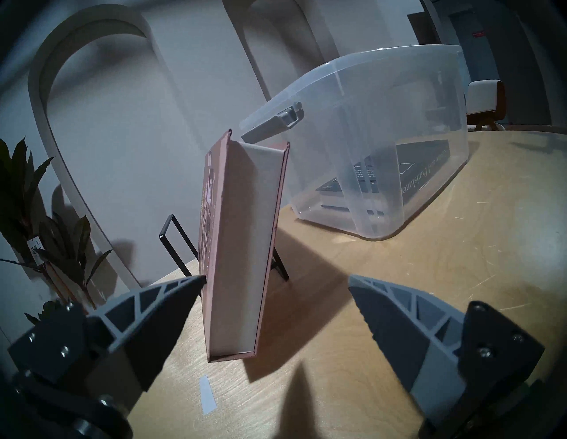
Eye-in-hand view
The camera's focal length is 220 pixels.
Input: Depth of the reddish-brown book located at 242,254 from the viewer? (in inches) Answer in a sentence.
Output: The distance between the lens and the reddish-brown book located at 242,254 is 5.8 in.
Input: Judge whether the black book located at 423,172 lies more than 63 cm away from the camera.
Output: No
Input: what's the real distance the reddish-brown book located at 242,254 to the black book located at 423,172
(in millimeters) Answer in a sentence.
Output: Taking depth into account, the reddish-brown book located at 242,254 and the black book located at 423,172 are 290 mm apart.
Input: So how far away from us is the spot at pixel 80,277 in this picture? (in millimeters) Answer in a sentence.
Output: In this image, the depth of the spot at pixel 80,277 is roughly 896 mm.
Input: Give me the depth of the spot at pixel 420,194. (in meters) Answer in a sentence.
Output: The z-distance from the camera to the spot at pixel 420,194 is 0.300 m.
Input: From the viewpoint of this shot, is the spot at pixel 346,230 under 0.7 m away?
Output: Yes
